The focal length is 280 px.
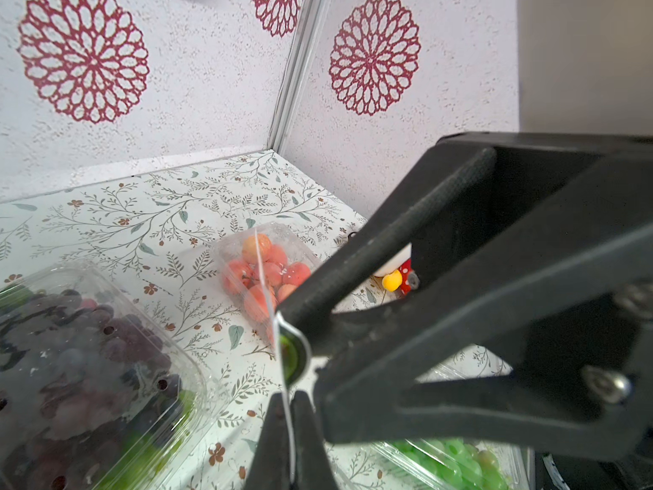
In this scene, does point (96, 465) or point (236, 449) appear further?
point (236, 449)

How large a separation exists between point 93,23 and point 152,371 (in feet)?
1.464

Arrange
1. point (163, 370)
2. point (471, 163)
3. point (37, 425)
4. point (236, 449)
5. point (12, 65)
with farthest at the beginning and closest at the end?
1. point (12, 65)
2. point (236, 449)
3. point (163, 370)
4. point (37, 425)
5. point (471, 163)

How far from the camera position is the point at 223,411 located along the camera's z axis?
284 mm

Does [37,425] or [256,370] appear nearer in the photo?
[37,425]

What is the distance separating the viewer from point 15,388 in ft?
0.559

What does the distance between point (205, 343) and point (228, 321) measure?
3.9 cm

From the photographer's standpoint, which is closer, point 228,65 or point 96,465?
point 96,465

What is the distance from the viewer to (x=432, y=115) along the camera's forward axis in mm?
608

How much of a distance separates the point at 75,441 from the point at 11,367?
0.224ft

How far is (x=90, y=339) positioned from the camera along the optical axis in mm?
208

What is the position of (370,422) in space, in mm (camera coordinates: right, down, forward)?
(10, 38, 67)

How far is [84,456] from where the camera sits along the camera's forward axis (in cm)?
17.0

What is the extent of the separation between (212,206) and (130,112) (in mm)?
201

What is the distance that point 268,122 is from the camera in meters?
0.759

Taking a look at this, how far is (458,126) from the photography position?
0.592m

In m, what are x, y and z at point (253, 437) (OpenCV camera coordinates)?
(-0.075, 0.181, 0.279)

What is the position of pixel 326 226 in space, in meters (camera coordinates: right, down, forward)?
(-0.006, -0.036, 0.603)

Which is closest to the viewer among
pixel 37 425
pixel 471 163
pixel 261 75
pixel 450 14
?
pixel 471 163

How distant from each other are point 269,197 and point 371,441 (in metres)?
0.564

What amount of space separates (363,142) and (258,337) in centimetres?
51.3

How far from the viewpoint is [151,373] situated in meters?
0.214

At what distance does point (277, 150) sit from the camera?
809mm
